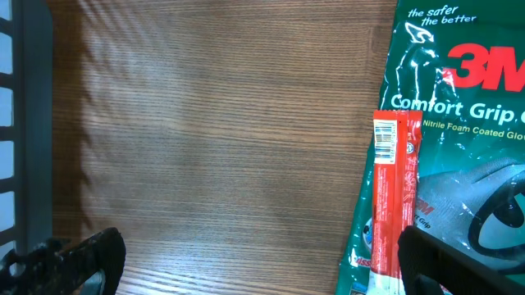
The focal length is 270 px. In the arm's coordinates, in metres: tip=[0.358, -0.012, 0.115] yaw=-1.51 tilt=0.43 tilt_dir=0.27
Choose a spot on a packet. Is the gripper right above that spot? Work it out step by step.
Packet: pixel (454, 70)
Spot straight below the gripper: (276, 184)
Error right in the image ~ 0.122 m
Error up in the image ~ 0.087 m
Image right, in the arm's axes = (cos(yaw), sin(yaw)) = (cos(-1.51), sin(-1.51)) = (0.061, -0.998)
Image up, in the arm's axes = (-sin(yaw), cos(yaw)) = (0.998, 0.061)
Move = error right * image right + error up * image up = 0.122 * (0.061, -0.998) + 0.087 * (0.998, 0.061) = (0.094, -0.116) m
New position = tip + move = (0.358, -0.012) + (0.094, -0.116) = (0.452, -0.128) m
Distance to move = sqrt(0.094**2 + (-0.116)**2) = 0.149 m
Lined up (within 0.02 m)? 0.149 >= 0.02, so no
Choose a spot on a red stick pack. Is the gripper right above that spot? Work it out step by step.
Red stick pack: pixel (396, 123)
Spot straight below the gripper: (276, 184)
Error right in the image ~ 0.087 m
Error up in the image ~ 0.051 m
Image right, in the arm's axes = (cos(yaw), sin(yaw)) = (cos(-1.51), sin(-1.51)) = (0.061, -0.998)
Image up, in the arm's axes = (-sin(yaw), cos(yaw)) = (0.998, 0.061)
Move = error right * image right + error up * image up = 0.087 * (0.061, -0.998) + 0.051 * (0.998, 0.061) = (0.056, -0.084) m
New position = tip + move = (0.358, -0.012) + (0.056, -0.084) = (0.414, -0.096) m
Distance to move = sqrt(0.056**2 + (-0.084)**2) = 0.101 m
Lined up (within 0.02 m)? 0.101 >= 0.02, so no
